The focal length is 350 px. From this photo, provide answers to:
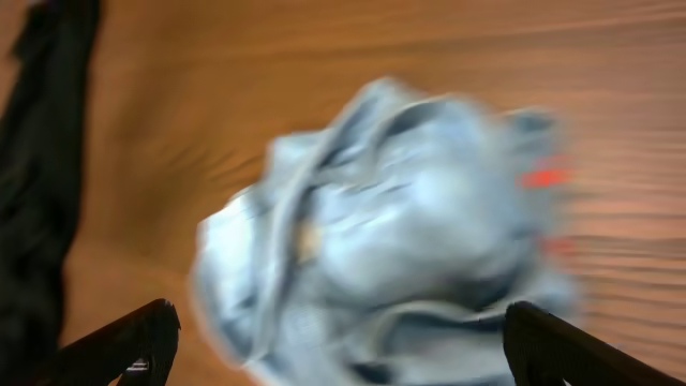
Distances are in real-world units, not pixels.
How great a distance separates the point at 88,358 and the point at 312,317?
0.486 feet

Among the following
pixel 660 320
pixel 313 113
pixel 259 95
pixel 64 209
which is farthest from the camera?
pixel 64 209

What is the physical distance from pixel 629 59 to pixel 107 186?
1.568ft

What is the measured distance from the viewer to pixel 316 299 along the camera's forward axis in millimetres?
201

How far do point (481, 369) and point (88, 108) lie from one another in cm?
50.0

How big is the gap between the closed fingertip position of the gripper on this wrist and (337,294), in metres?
0.107

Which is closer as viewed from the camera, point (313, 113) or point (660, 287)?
point (660, 287)

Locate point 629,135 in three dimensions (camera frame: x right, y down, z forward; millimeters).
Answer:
(156, -30, 185)

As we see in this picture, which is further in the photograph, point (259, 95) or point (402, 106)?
point (259, 95)

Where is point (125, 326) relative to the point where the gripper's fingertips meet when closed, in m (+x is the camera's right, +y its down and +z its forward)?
(-0.046, -0.006, -0.021)

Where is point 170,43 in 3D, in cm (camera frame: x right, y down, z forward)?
(-17.9, -15.7, 36.6)

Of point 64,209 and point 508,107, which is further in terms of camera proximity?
point 64,209

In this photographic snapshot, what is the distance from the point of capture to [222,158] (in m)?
0.318

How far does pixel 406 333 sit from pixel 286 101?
0.657 ft

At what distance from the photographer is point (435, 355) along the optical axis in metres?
0.189

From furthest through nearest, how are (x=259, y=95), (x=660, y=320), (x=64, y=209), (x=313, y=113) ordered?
(x=64, y=209), (x=259, y=95), (x=313, y=113), (x=660, y=320)

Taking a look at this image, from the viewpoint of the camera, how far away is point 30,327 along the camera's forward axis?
41.3 cm

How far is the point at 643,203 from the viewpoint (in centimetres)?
18.0

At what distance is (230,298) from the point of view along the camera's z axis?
0.701ft

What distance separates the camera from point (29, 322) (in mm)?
413

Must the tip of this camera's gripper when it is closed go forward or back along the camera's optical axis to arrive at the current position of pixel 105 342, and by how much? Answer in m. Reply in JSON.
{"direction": "back", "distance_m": 0.027}

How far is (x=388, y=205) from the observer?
19.1 cm

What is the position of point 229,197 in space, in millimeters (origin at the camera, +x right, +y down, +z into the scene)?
(-98, 6, 310)

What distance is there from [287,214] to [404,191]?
0.070 meters

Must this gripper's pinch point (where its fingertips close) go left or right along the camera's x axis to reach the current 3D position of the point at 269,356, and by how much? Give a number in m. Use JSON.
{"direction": "left", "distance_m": 0.041}

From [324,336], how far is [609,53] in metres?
0.226

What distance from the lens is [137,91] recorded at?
0.385m
